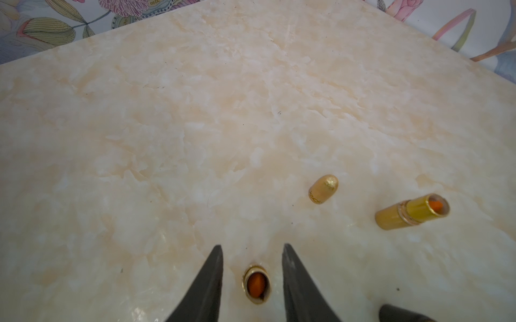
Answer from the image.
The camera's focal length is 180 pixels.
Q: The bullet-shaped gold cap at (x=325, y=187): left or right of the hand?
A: Right.
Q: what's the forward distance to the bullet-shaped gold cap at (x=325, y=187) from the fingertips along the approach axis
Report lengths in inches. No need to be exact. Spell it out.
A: Three inches.
